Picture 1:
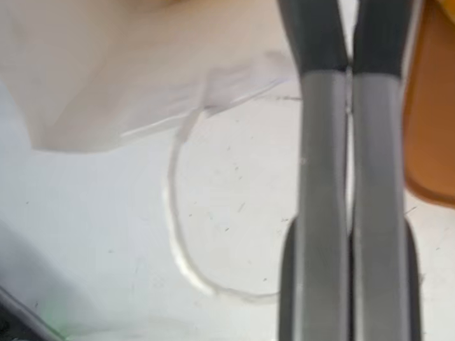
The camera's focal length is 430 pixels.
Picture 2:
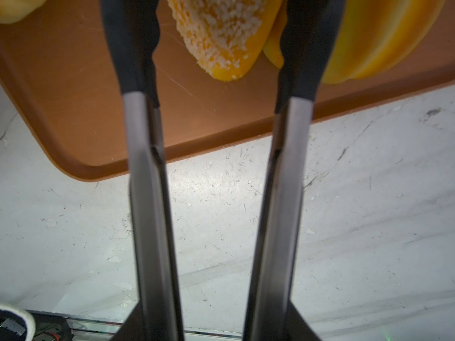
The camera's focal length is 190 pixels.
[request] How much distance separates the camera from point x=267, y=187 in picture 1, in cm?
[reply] 34.9 cm
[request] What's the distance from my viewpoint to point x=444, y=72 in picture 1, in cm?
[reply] 29.3 cm
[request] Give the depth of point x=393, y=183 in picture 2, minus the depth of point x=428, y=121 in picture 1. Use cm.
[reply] -11.2 cm
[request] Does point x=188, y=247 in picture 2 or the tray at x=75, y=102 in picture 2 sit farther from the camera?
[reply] point x=188, y=247 in picture 2
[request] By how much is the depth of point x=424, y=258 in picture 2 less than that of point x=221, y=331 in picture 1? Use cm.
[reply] 13.0 cm
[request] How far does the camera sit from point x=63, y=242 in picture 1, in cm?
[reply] 43.4 cm
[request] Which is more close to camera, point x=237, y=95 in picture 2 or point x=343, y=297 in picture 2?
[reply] point x=237, y=95 in picture 2
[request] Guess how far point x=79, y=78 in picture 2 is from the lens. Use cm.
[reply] 14.2 cm
